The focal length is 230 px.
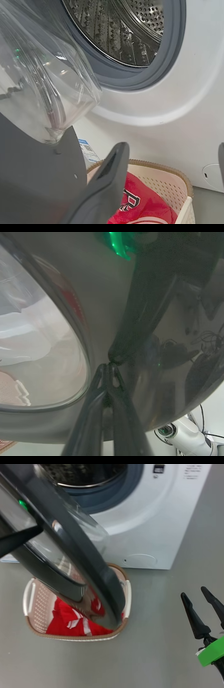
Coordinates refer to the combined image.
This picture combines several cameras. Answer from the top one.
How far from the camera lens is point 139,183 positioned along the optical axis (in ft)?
1.317

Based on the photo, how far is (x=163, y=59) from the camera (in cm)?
33.2

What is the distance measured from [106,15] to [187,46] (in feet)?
1.231

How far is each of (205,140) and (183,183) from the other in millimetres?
94

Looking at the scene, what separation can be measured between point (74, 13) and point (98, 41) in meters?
0.090

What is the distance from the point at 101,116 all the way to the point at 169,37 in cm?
26.5

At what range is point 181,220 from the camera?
12.92 inches

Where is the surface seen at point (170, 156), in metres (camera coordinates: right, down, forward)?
(0.124, 0.094, 0.465)

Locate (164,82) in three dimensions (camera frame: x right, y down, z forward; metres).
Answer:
(0.088, -0.049, 0.369)

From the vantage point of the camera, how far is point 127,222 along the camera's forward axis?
0.424 m

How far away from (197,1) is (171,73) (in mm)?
117

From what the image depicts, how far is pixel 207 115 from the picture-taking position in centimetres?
33.3

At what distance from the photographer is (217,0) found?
23.5cm

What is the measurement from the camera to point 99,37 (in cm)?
59.2

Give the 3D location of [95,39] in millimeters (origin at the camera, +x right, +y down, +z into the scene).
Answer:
(-38, -184, 593)

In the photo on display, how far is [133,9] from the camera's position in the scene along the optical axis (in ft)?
2.065

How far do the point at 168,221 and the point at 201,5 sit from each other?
0.395 metres

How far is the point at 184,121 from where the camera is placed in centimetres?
37.2
